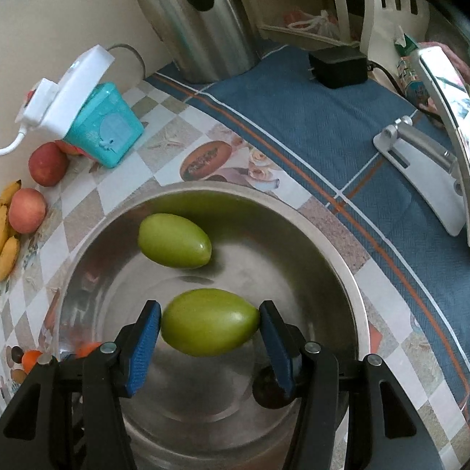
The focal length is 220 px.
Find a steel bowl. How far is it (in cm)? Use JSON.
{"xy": [195, 413], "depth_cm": 13.0}
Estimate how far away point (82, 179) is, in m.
0.27
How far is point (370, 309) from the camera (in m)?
0.11
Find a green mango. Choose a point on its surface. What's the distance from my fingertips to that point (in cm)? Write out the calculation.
Where the fingertips would meet: pixel (209, 309), depth ≈ 12.9 cm
Green mango: pixel (203, 322), depth ≈ 10.1 cm
Ahead = object depth - fingertip depth = 10.1 - 12.9 = -2.8 cm
Right of the fingertips ≈ -0.3 cm
Down from the fingertips ≈ -0.2 cm
Distance = √(ahead² + right² + down²) = √((-2.8)² + (-0.3)² + (-0.2)²) = 2.8 cm
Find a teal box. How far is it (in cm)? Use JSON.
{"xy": [105, 128], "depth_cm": 20.0}
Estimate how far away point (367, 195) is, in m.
0.13
